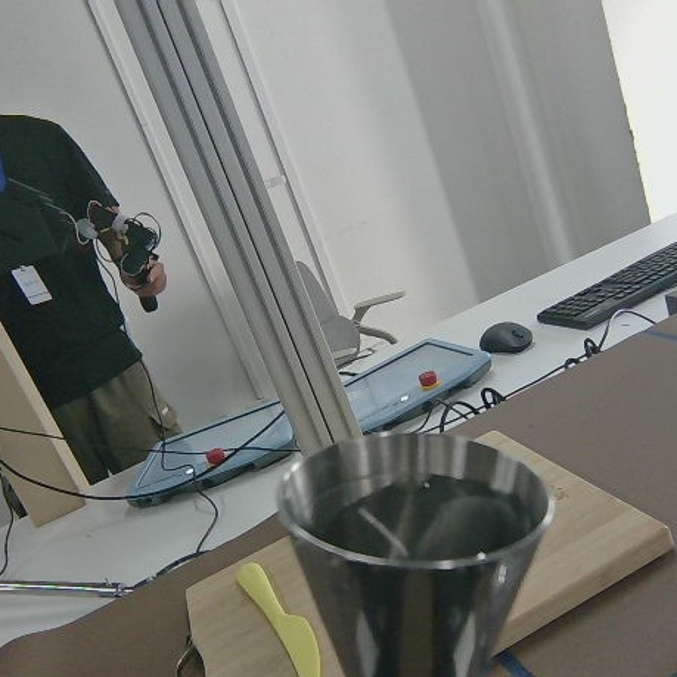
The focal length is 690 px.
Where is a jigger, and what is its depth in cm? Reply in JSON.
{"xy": [415, 530], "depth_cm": 17.9}
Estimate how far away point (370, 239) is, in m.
2.732
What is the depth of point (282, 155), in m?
2.548
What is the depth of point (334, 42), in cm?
255.8
